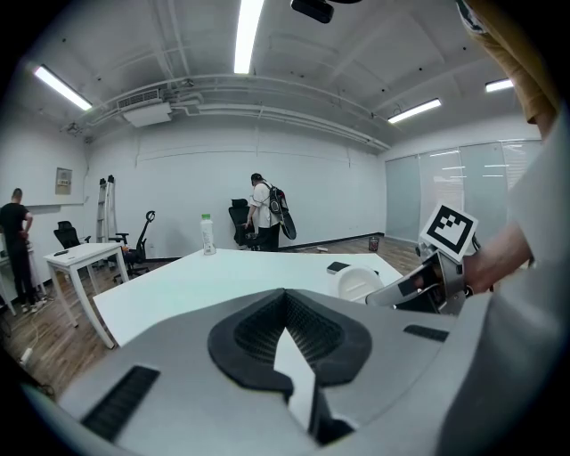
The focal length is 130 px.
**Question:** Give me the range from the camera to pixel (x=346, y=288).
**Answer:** around 19 centimeters

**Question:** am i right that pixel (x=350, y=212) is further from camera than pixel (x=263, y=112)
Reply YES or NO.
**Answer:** YES

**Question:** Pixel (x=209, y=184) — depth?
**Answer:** around 232 centimeters

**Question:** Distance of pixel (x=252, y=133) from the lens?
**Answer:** around 246 centimeters

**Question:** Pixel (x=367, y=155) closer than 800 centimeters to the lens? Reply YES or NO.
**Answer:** YES

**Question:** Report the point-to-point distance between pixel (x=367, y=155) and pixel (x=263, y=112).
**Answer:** around 330 centimeters

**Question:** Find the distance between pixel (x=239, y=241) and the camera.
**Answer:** around 220 centimeters

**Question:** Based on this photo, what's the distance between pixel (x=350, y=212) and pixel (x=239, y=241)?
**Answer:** around 292 centimeters

